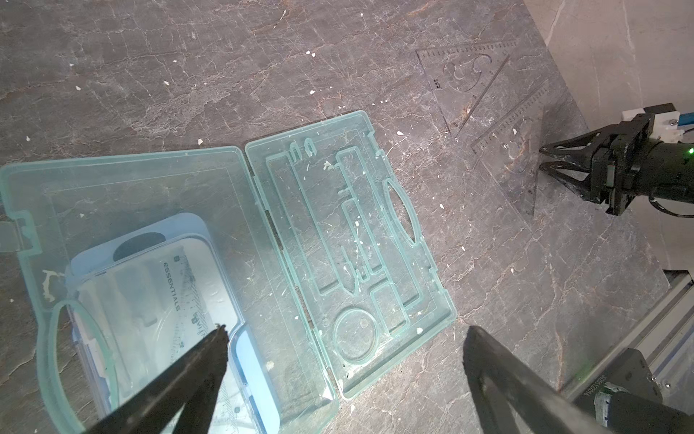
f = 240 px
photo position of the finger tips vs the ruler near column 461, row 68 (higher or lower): lower
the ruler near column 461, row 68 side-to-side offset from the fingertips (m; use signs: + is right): 0.18
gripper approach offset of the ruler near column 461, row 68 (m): 0.37
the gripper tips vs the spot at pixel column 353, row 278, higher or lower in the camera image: lower
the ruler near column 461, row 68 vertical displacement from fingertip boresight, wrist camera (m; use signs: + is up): 0.10
